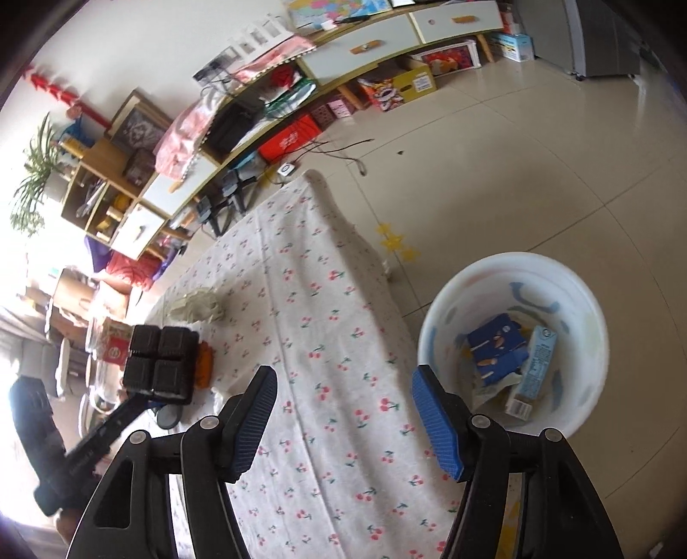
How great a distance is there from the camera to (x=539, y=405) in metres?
0.244

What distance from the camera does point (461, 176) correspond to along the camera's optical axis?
0.616 metres

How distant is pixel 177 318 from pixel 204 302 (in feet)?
0.148

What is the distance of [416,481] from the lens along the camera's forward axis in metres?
0.180

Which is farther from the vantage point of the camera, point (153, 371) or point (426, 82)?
point (426, 82)

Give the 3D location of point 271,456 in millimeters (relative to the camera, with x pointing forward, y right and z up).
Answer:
(246, -81, -167)

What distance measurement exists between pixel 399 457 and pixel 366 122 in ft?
3.617

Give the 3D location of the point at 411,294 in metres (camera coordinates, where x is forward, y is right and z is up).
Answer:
(0.575, 0.147, 0.019)

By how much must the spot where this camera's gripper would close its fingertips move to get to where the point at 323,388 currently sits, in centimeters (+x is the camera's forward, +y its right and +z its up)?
(11.8, -2.2, -4.6)

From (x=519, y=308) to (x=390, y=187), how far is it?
54.8 centimetres

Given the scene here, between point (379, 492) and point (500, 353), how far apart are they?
21.2 centimetres

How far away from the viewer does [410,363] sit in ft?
0.790

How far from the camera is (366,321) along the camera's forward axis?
25.7cm

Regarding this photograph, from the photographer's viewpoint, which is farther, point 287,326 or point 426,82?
point 426,82

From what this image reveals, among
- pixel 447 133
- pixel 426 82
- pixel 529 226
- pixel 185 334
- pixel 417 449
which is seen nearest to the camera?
pixel 417 449

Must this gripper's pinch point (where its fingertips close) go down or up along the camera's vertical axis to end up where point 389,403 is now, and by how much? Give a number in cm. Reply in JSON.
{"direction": "down", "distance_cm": 5.2}

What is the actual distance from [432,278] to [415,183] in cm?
30.2

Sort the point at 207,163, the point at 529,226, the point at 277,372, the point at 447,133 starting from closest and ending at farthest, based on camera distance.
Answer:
the point at 277,372, the point at 529,226, the point at 447,133, the point at 207,163

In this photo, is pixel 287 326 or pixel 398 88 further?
pixel 398 88

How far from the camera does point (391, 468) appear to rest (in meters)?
0.195

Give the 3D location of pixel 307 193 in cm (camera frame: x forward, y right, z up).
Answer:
(37.1, -5.7, 16.4)

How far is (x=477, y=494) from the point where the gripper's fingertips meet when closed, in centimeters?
9.0

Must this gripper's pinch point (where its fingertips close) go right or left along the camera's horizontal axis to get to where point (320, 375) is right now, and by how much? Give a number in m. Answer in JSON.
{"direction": "left", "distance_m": 0.025}

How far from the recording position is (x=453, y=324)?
0.278 m

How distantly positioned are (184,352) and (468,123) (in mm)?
984

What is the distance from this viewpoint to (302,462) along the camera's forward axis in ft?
0.748

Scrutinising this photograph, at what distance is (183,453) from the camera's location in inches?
2.24
